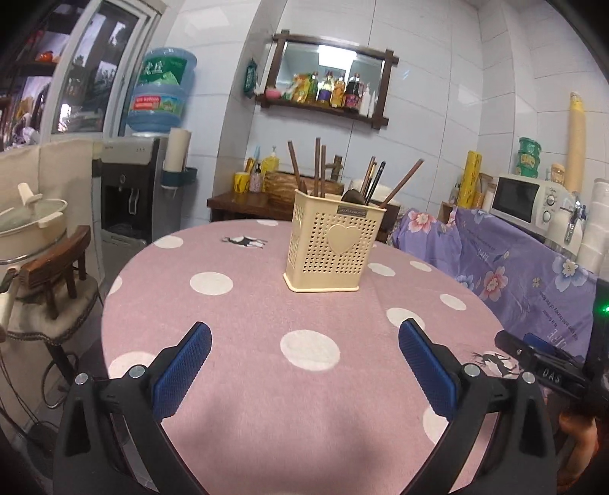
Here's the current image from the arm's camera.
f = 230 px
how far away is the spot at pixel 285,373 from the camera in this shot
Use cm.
Estimated at 21.7 centimeters.
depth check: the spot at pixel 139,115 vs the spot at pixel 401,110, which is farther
I think the spot at pixel 401,110.
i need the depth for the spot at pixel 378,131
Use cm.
Maybe 119.1 centimeters.
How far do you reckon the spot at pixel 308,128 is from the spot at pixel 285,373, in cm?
Approximately 131.2 centimeters.
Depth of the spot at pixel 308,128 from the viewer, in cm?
Its depth is about 121.0 centimeters.
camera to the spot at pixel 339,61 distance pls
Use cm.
Roughly 103.9 centimeters.
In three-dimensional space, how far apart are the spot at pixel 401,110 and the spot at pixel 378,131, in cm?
Roughly 21.8 centimeters.
